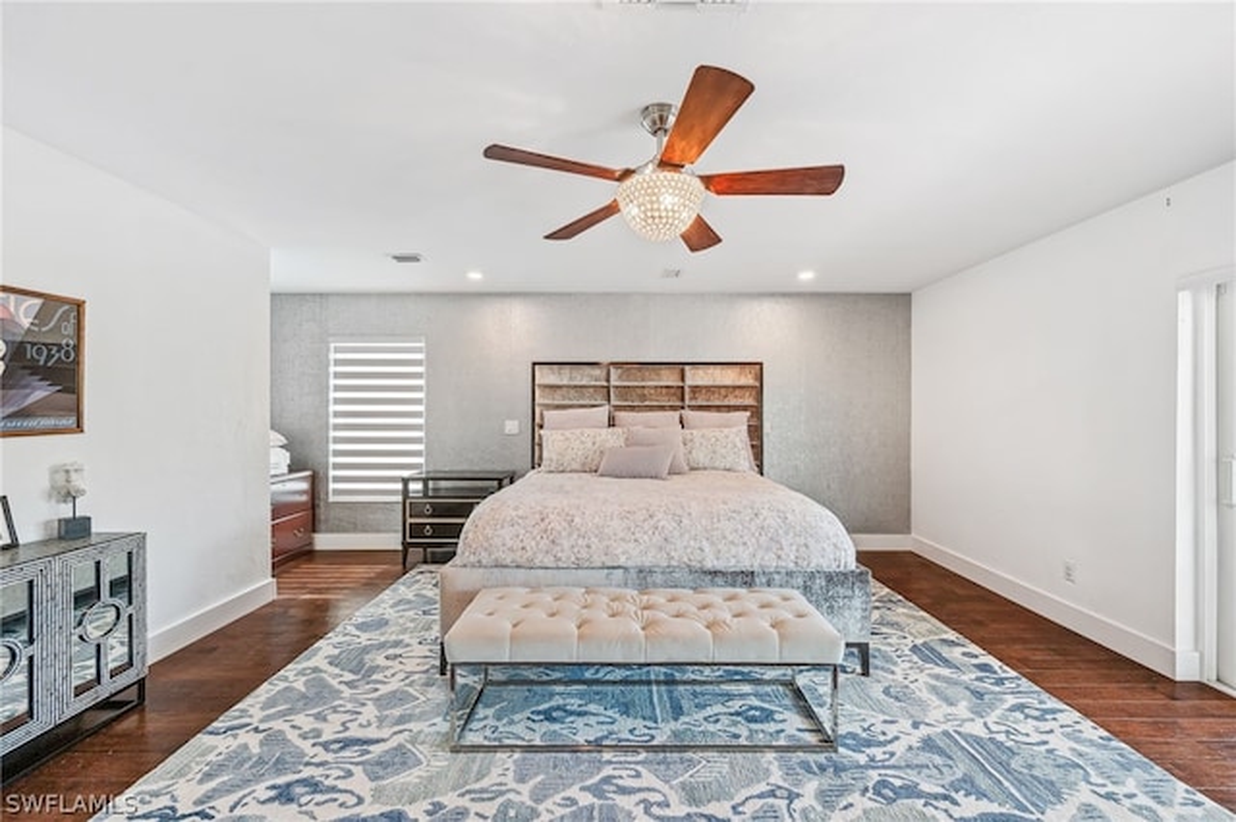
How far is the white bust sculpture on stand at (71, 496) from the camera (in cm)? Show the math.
Opposite edges: (70, 462), (75, 540)
Actual size ≈ 33.6 cm
Size in the image = sqrt((75 - 70)^2 + (540 - 462)^2) = 78 px
Focal length ≈ 630 px
Distance from the camera = focal length * actual size / size in the image = 630 * 33.6 / 78 = 271.4 cm
